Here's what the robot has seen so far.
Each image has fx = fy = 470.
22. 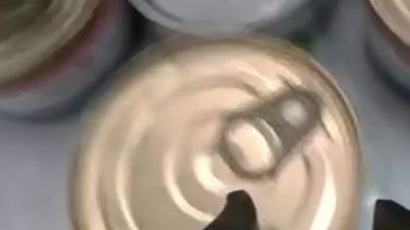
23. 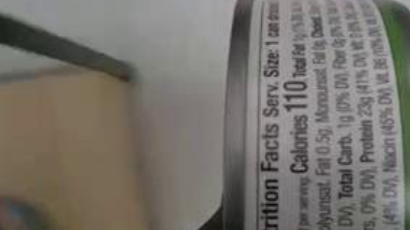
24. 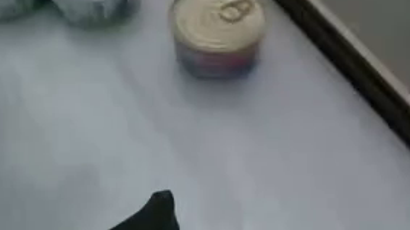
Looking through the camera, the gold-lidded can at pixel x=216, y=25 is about 16.2 inches away.
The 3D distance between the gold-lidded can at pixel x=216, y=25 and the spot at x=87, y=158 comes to 6.0 inches.
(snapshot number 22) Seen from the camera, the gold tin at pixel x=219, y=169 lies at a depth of 5.3 inches.
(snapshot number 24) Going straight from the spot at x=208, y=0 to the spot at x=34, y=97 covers 6.7 inches.
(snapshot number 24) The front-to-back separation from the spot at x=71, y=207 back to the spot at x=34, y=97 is 2.3 inches.
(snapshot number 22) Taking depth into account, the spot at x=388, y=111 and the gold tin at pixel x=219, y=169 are 3.0 inches apart.
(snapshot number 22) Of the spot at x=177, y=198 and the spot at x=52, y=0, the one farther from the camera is the spot at x=52, y=0.
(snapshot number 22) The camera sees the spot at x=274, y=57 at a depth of 5.5 inches.
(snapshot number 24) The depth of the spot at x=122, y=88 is 16.5 inches.
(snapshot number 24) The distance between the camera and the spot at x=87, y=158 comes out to 15.0 inches.
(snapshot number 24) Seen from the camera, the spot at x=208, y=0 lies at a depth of 16.8 inches.
